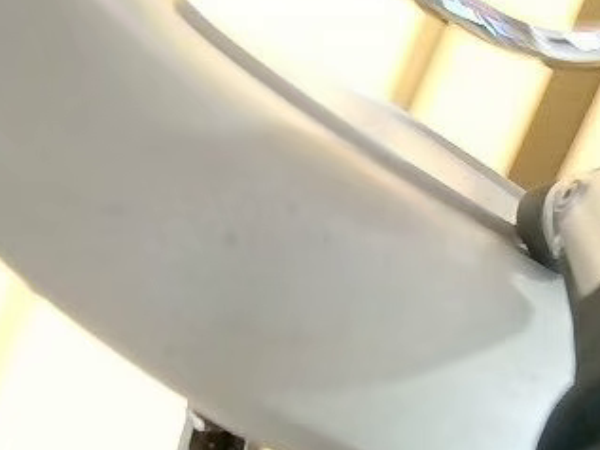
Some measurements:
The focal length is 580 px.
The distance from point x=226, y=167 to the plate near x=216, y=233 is 0.9 centimetres.
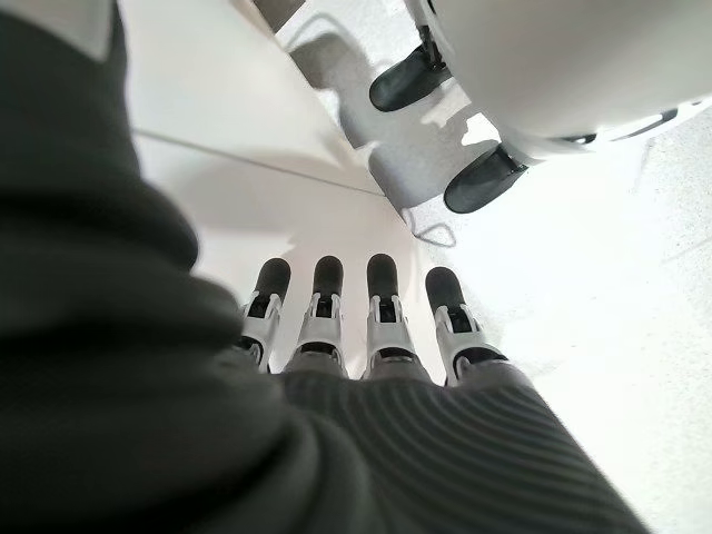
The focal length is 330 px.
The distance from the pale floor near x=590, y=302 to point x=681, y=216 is 15.4 centimetres.
